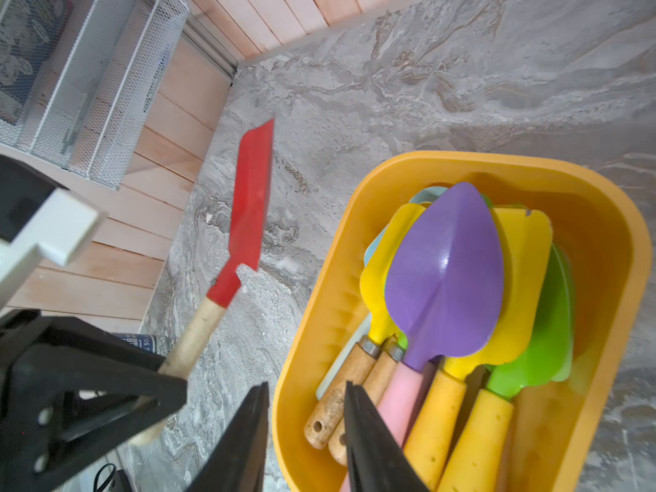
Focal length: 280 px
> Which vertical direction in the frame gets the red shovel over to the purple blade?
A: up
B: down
A: up
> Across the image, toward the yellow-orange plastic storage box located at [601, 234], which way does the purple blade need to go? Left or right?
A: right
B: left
A: right
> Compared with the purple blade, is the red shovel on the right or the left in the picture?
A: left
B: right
A: left
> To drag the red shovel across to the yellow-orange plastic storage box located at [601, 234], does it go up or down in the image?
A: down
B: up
B: up
